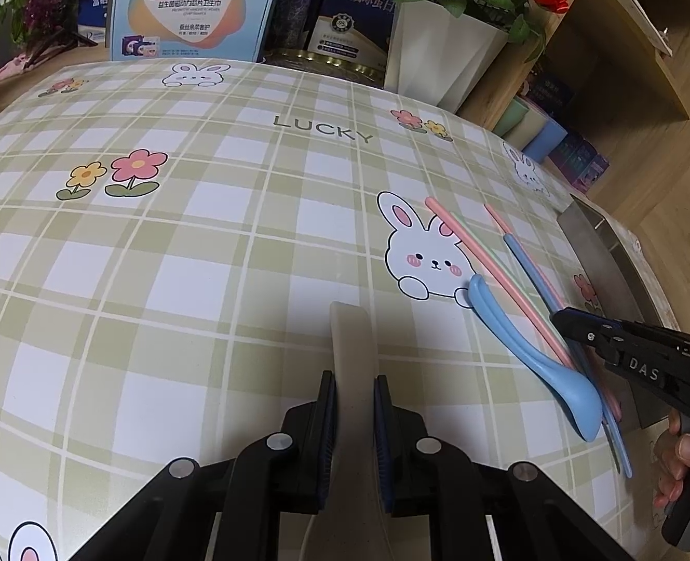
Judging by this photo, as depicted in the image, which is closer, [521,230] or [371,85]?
[521,230]

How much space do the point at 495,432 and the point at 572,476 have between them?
76mm

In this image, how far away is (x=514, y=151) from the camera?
406 mm

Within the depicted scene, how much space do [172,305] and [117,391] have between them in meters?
0.05

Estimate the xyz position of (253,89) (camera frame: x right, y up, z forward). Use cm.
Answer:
(-9.7, 20.4, 28.5)

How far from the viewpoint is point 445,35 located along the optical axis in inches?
12.21

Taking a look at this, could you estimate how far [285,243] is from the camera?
169 mm

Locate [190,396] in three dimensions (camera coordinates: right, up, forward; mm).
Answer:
(-60, -44, 108)

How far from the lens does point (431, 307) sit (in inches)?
6.85

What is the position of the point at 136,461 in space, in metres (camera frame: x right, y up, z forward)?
(-0.078, -0.064, 0.085)

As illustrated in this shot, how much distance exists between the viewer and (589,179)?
0.57m

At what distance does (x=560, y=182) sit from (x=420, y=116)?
319 millimetres

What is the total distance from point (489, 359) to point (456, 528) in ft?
0.44

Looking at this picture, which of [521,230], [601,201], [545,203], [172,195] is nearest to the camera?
[172,195]

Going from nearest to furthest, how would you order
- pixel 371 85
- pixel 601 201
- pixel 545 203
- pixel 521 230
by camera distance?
pixel 521 230 → pixel 545 203 → pixel 371 85 → pixel 601 201

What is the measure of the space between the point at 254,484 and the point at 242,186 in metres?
0.17

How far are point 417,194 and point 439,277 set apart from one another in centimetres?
8.3

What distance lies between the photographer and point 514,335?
17.4 centimetres

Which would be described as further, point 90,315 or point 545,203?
point 545,203

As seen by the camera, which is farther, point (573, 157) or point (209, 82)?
point (573, 157)

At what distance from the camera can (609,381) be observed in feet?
0.63

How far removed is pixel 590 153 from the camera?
533 mm

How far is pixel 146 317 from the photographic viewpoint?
120mm
